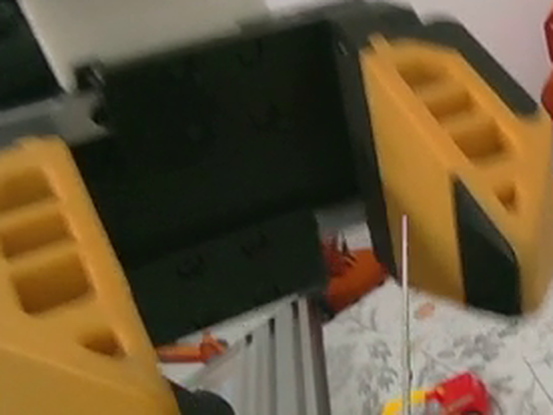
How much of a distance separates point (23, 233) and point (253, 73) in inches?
2.52

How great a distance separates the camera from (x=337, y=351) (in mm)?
687

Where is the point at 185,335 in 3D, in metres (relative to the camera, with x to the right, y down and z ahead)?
(-0.021, 0.031, 0.197)

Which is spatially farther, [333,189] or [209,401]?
[209,401]

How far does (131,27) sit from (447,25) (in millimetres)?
69

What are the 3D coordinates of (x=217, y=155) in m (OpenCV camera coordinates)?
(-0.013, -0.012, 0.184)

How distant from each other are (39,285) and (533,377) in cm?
42.9

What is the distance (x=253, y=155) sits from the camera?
0.187 meters

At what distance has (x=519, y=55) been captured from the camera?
2.347ft

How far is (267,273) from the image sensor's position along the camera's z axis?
19.8cm

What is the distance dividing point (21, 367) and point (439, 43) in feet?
0.342

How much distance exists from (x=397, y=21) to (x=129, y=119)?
62 millimetres

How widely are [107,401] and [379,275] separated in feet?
2.266

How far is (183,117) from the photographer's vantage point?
177mm

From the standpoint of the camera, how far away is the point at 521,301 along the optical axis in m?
0.129

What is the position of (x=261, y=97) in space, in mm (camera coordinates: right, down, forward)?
(-3, -25, 181)

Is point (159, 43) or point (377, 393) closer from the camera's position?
point (159, 43)

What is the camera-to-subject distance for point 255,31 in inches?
6.94

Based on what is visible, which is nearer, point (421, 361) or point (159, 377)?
point (159, 377)

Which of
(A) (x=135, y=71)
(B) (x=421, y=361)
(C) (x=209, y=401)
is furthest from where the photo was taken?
(B) (x=421, y=361)

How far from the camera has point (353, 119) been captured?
18.4 centimetres

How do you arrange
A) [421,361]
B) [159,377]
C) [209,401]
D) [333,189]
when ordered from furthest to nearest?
1. [421,361]
2. [209,401]
3. [333,189]
4. [159,377]

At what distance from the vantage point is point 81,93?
18.0 centimetres
